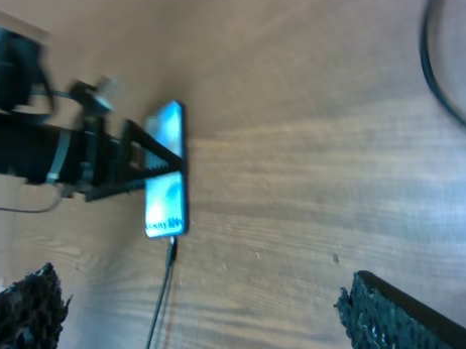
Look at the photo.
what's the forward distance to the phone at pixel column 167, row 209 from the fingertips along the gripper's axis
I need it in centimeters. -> 25.1 cm.
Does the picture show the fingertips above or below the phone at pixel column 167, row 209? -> Below.
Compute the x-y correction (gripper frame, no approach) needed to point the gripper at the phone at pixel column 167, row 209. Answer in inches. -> 2.0 in left / 5.2 in down.
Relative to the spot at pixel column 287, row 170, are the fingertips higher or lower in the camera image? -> Lower.
